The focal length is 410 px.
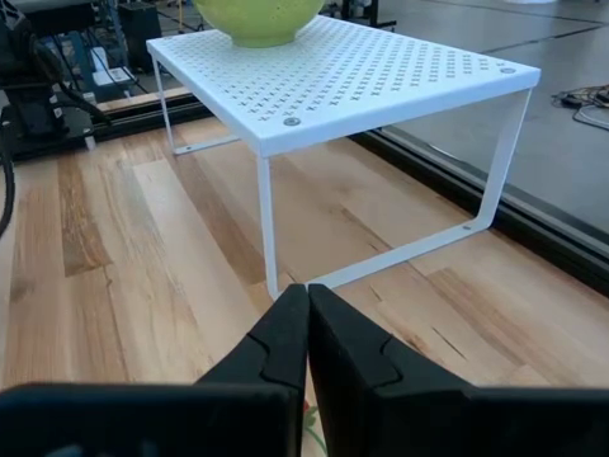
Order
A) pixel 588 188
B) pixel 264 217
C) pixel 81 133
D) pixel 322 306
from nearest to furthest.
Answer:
1. pixel 322 306
2. pixel 264 217
3. pixel 81 133
4. pixel 588 188

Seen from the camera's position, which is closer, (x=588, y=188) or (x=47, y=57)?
(x=47, y=57)

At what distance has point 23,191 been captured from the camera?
0.46m

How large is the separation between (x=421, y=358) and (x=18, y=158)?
1.976ft

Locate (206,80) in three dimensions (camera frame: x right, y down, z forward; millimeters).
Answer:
(-76, -114, 311)

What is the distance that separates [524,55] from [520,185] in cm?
249.4

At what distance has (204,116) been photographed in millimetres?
630

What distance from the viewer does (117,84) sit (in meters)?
2.84

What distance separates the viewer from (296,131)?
23.2 cm

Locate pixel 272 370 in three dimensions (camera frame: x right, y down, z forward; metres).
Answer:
(-0.005, 0.021, 0.061)

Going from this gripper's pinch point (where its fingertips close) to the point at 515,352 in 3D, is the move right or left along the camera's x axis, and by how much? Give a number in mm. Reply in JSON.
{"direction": "right", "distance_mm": 135}

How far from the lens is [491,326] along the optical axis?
0.29 meters

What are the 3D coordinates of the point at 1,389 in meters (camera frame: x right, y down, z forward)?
(-0.198, 0.105, 0.250)

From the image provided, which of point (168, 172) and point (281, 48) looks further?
point (168, 172)

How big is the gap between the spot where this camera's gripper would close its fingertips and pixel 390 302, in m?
0.21

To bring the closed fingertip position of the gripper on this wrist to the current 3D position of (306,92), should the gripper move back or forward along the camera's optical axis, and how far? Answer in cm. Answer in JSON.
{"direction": "forward", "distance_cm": 17.4}

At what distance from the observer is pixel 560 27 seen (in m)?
4.70

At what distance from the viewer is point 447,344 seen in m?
0.28

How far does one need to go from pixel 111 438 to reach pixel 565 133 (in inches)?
125.09

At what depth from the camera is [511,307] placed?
30.9 cm

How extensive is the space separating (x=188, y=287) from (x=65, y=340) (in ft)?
0.32

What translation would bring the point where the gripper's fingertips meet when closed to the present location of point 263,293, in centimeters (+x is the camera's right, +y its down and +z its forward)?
(-3.4, 3.2, 21.1)

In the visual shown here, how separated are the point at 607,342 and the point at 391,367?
11.48 inches

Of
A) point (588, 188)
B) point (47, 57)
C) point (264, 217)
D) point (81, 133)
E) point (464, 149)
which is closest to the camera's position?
point (264, 217)

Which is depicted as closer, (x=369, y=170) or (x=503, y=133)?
(x=503, y=133)

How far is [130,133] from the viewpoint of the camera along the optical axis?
57.9 centimetres

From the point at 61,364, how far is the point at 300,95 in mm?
245
